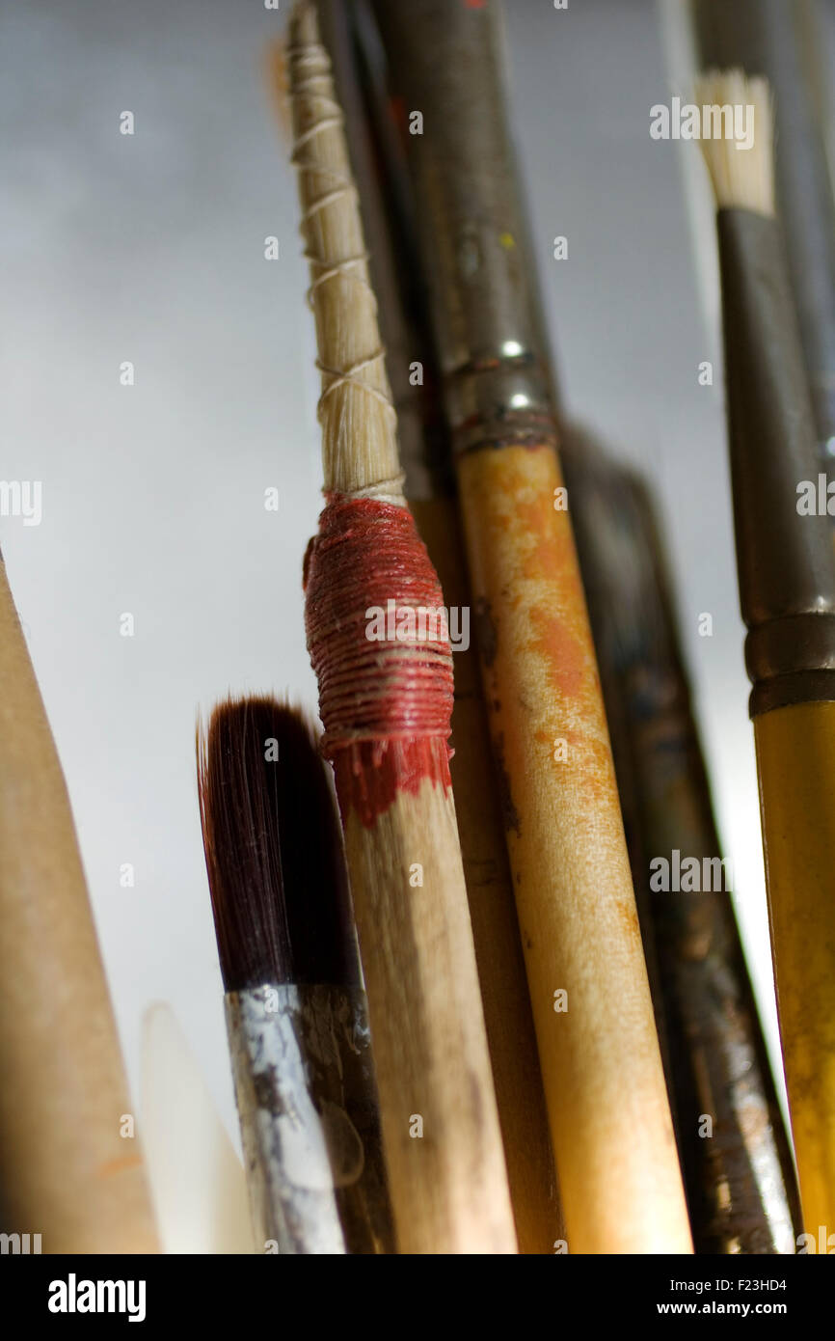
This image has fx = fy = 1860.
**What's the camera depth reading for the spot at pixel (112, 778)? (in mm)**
The depth at the spot at pixel (112, 778) is 154 mm.

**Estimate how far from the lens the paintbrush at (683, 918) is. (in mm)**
The paintbrush at (683, 918) has a depth from the camera of 160 mm.

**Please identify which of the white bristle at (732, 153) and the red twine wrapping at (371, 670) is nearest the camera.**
Depth-wise, of the white bristle at (732, 153) and the red twine wrapping at (371, 670), the nearer is the red twine wrapping.

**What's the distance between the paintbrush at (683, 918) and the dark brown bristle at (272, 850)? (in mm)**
The dark brown bristle at (272, 850) lies at a distance from the paintbrush at (683, 918) of about 36 mm.

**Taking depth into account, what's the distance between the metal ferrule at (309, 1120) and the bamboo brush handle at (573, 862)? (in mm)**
The Euclidean distance from the metal ferrule at (309, 1120) to the bamboo brush handle at (573, 862) measures 29 mm.

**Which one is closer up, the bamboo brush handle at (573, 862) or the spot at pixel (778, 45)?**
Of the bamboo brush handle at (573, 862) and the spot at pixel (778, 45), nearest the camera position is the bamboo brush handle at (573, 862).

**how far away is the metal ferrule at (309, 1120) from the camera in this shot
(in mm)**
In camera coordinates, the metal ferrule at (309, 1120) has a depth of 144 mm.

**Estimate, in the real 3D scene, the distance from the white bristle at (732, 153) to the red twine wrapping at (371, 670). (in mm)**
The estimated distance from the red twine wrapping at (371, 670) to the white bristle at (732, 153) is 63 mm.

